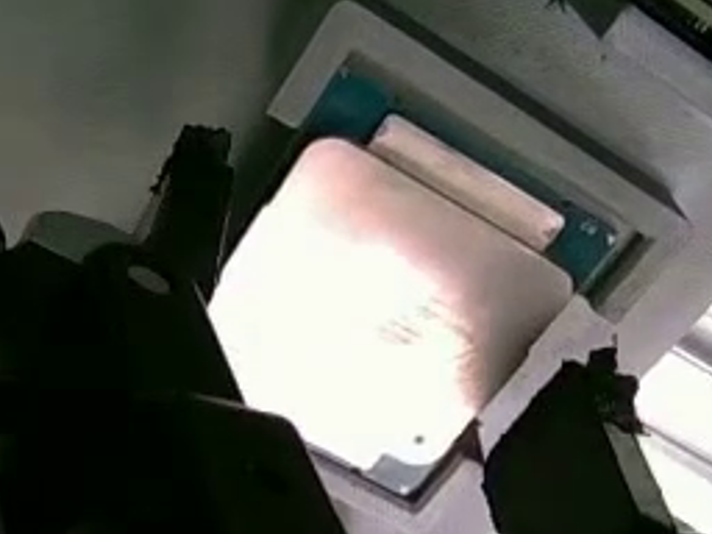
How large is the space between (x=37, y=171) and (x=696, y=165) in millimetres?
94

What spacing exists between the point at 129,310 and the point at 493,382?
70 millimetres

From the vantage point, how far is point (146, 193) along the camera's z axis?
16.0cm

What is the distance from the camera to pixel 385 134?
5.69 inches

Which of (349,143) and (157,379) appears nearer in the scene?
(157,379)

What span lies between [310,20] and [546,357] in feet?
0.188

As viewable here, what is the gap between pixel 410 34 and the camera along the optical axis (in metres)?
0.144

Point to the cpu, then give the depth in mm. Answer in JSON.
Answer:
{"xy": [390, 318], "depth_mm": 154}

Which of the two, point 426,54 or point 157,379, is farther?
point 426,54

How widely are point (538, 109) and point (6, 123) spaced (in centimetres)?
7.4

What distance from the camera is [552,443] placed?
143 mm

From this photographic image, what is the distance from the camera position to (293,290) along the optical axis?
0.152 meters

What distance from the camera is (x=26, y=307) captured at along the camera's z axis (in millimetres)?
105

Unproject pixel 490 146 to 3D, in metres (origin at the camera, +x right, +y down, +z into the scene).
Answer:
(0.018, -0.016, 0.150)

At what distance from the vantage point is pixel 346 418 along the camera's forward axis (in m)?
0.163

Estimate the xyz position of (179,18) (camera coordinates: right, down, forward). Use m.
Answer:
(-0.024, -0.033, 0.150)

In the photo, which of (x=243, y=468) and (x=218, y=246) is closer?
(x=243, y=468)

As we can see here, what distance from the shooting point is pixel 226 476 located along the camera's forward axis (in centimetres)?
8.3
